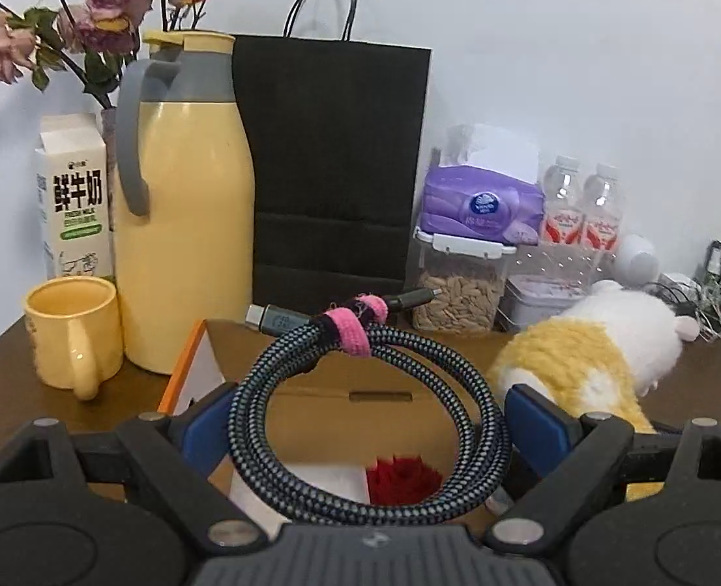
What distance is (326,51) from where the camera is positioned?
0.477 metres

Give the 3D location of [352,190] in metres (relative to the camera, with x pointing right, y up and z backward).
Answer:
(-0.009, 0.113, -0.529)

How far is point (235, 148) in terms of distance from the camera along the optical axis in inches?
16.15

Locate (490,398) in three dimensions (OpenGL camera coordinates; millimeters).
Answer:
(40, -33, -145)

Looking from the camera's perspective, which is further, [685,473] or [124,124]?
[124,124]

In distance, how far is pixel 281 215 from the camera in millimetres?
541

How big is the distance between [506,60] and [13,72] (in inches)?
23.42

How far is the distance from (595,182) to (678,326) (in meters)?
0.492

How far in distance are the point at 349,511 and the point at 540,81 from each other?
63.7 centimetres

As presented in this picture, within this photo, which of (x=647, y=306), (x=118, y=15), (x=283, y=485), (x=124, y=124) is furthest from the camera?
(x=118, y=15)

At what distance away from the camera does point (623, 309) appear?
0.202 meters

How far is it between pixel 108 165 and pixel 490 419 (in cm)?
50.2

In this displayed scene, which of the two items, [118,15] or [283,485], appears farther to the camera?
[118,15]

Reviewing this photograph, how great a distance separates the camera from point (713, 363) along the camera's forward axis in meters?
0.552

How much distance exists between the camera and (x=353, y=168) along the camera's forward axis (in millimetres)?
520

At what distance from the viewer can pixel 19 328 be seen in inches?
18.33

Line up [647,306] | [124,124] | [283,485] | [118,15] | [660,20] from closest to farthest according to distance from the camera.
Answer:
[283,485], [647,306], [124,124], [118,15], [660,20]

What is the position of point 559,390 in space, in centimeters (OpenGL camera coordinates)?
(7.3, -3.7, -16.7)

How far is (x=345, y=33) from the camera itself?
0.529 metres

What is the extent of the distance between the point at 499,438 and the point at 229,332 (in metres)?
0.311

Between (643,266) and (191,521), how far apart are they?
71.7cm

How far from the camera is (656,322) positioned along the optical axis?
19.8 cm

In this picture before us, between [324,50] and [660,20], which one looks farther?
[660,20]
